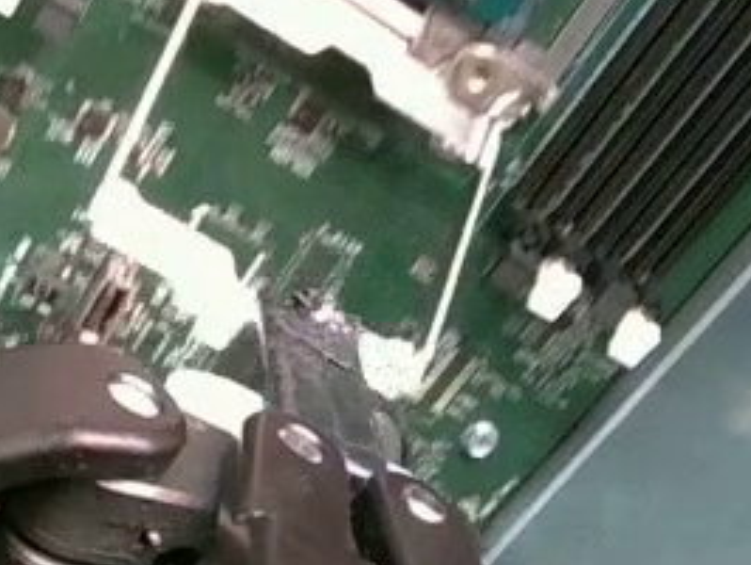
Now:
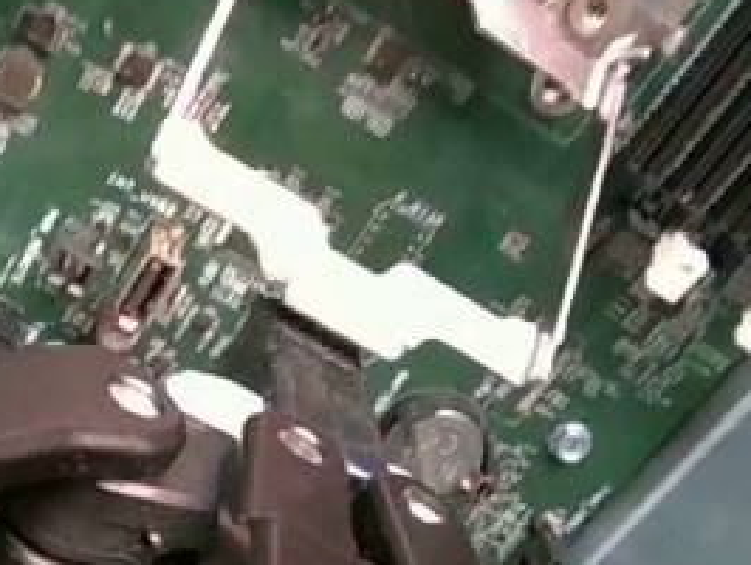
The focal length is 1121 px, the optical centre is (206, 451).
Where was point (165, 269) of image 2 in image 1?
[120, 292]
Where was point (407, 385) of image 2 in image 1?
hidden
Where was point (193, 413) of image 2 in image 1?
moved
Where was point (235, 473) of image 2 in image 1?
on the gripper
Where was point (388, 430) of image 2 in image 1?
hidden
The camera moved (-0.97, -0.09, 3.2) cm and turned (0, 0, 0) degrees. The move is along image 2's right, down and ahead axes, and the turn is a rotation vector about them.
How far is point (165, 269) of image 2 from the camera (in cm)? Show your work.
Match in image 1: (120, 292)
Lens distortion: small
Corrected for the turn = (120, 292) rotated by (0, 0, 0) degrees = (120, 292)
Shift in x = 120 − 165 = -45 px
Pixels from centre = 120 − 206 = -86 px
Depth = (focal length × move right − pixels from centre × move ahead) / shift = (1121 × (-0.97) − (-86) × 3.2) / (-45) = (-1087.37 − (-275.2)) / (-45) = -812.17 / (-45) = 18.0 cm
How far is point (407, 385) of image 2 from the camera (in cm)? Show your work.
Match in image 1: hidden, so can't triangulate
Depth by eye ≈ 21.3 cm
